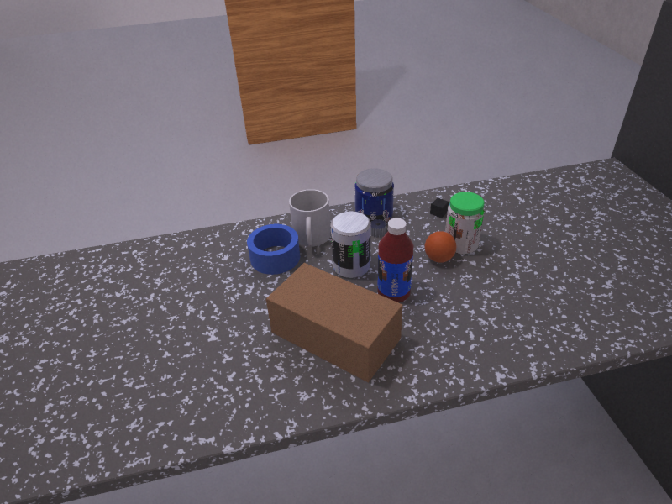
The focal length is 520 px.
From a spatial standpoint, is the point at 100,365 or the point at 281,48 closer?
the point at 100,365

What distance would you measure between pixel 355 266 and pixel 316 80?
200.1 cm

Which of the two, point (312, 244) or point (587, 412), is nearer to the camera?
point (312, 244)

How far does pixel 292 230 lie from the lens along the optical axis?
1.05m

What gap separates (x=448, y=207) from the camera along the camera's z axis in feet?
3.31

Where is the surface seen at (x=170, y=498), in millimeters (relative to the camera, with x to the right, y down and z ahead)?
(-438, 654, 1382)

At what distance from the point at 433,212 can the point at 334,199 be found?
4.341 feet

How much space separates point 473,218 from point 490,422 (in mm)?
798

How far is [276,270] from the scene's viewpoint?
101.4 cm

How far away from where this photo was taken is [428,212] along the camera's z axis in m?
1.16

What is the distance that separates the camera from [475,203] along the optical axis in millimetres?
986

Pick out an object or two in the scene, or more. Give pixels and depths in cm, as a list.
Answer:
- gear (378, 228): 108.3 cm
- box (335, 320): 80.6 cm
- jar (465, 221): 98.5 cm
- can (351, 244): 94.3 cm

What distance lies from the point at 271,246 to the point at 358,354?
1.251 ft

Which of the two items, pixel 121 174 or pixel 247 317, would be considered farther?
pixel 121 174

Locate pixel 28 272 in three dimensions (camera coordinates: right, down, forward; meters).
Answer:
(-0.622, 0.042, 1.052)

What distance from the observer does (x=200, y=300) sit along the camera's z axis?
97.1 centimetres

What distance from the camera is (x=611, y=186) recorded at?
1207 millimetres

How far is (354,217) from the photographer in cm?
96.8
